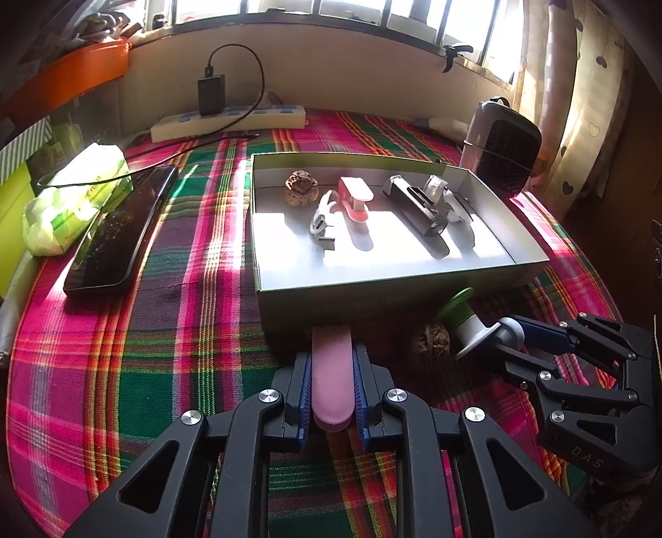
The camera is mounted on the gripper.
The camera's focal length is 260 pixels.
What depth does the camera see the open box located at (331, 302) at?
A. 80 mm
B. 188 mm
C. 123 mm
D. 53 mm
C
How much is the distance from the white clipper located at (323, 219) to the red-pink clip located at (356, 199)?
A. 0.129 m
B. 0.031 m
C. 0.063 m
B
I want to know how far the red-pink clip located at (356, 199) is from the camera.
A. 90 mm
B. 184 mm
B
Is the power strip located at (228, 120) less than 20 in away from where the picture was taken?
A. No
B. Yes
B
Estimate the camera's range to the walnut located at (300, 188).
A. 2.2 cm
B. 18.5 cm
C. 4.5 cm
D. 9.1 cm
B
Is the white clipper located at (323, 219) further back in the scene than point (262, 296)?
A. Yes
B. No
A
